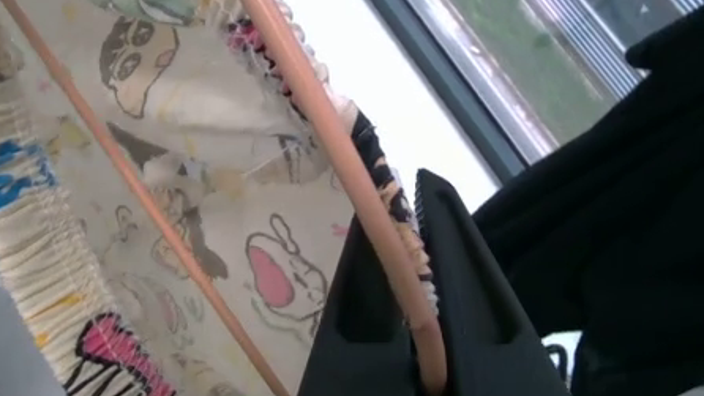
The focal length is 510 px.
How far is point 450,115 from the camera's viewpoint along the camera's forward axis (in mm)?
1616

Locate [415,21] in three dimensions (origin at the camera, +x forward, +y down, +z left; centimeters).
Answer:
(164.7, -56.9, -20.7)

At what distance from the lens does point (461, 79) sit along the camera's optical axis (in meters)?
1.604

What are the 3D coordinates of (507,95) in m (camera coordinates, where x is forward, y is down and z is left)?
(1.492, -0.300, -0.455)

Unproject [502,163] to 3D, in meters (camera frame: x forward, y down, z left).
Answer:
(1.563, -0.107, -0.462)

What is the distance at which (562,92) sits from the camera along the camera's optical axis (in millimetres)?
1367

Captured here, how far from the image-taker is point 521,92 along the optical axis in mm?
1454

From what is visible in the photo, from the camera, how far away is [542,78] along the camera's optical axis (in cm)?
139.5

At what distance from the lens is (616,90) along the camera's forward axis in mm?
1254

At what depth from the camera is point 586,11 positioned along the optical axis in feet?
4.114

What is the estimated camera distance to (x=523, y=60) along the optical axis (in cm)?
141.9

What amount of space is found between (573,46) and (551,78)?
0.331 feet

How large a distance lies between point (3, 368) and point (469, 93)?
4.424 ft

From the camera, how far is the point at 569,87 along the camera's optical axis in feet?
4.419
